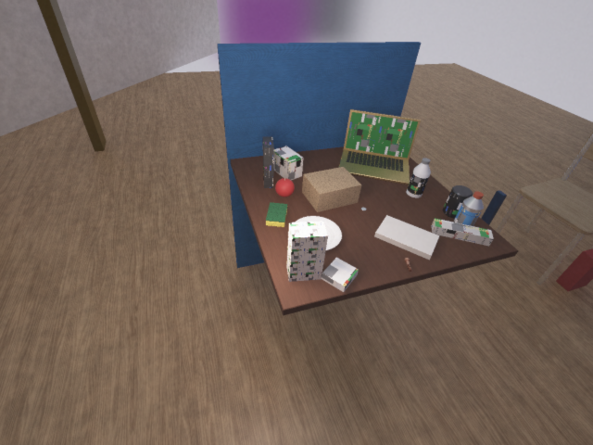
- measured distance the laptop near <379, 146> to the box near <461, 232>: 2.0 ft.
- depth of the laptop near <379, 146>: 5.1 ft.
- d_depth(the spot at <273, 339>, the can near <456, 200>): 1.4 ft.
